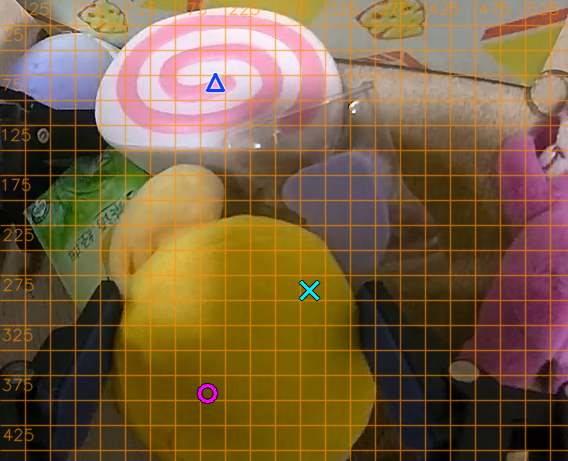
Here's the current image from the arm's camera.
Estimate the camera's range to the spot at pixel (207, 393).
approximately 9.5 centimeters
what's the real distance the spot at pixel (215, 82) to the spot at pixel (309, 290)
approximately 6.8 centimeters
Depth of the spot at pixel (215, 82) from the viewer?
approximately 12.1 centimeters
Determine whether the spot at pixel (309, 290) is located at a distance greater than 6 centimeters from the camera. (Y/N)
Y
